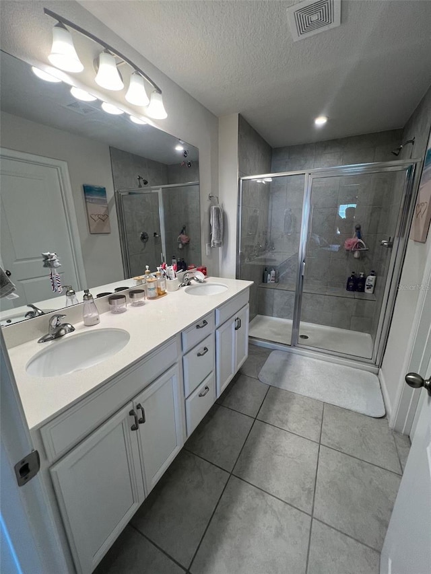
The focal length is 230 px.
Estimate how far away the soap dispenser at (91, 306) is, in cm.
121.6
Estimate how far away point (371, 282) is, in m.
2.81
